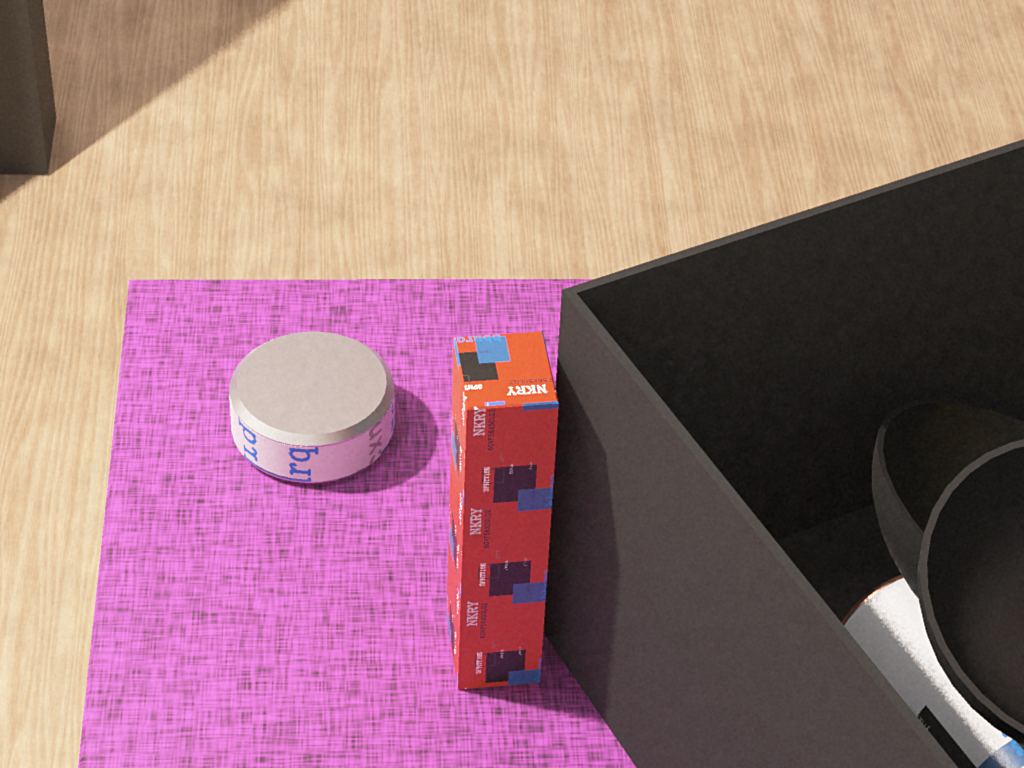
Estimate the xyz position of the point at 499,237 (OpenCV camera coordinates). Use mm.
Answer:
(-13, -151, 2530)

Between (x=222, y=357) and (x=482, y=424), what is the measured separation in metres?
0.319

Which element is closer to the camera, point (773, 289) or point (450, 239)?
point (773, 289)

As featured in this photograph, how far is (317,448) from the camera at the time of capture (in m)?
1.239

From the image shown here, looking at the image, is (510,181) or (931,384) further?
(510,181)

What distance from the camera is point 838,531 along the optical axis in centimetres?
124.5

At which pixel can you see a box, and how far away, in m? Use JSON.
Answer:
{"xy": [500, 506], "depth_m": 1.081}

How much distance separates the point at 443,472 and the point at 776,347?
0.711 feet

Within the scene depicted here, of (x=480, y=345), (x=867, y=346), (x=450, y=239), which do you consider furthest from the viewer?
(x=450, y=239)

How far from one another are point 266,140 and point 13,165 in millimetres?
269

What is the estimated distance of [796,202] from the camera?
8.490ft

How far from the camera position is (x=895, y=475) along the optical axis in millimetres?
1147

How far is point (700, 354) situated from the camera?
1111mm

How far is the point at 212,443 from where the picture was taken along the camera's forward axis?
1.279 m

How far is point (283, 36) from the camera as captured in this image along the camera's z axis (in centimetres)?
276.9

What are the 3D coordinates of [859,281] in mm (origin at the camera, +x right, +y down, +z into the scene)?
(161, -47, 1133)

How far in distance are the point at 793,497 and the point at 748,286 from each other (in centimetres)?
16.4

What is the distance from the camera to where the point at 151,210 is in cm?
254.1
